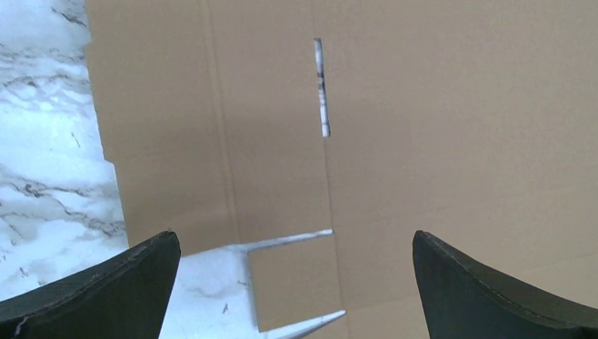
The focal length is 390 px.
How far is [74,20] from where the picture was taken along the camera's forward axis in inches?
8.49

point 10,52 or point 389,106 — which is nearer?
point 10,52

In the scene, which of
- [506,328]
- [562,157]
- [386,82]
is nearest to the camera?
[506,328]

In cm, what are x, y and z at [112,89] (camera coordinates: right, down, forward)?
(-10.3, -4.4, 22.2)

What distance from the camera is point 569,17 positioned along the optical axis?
0.286 m

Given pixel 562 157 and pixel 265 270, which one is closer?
pixel 265 270

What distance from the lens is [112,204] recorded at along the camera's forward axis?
8.95 inches

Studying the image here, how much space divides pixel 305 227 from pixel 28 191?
0.158 meters

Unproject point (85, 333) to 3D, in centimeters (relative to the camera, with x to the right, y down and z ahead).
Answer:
(-4.8, 3.7, 8.8)

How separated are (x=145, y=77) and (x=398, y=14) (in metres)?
0.160

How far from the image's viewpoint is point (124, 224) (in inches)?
9.04

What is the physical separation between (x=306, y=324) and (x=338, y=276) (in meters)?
0.039

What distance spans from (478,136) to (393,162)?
0.068 metres

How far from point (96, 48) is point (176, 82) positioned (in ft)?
0.144

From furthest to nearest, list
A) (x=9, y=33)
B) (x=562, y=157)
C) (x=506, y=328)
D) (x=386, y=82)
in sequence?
(x=562, y=157) > (x=386, y=82) > (x=9, y=33) > (x=506, y=328)

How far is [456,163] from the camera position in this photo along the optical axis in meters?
0.274

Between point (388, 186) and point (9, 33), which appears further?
point (388, 186)

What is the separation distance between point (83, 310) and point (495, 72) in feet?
0.930

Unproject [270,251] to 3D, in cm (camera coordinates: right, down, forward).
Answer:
(-1.8, 5.2, 24.8)

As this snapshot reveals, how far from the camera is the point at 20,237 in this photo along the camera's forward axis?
21.8cm

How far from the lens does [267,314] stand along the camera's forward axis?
0.827 ft

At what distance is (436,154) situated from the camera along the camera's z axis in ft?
0.886

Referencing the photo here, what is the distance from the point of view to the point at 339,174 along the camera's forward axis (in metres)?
0.255
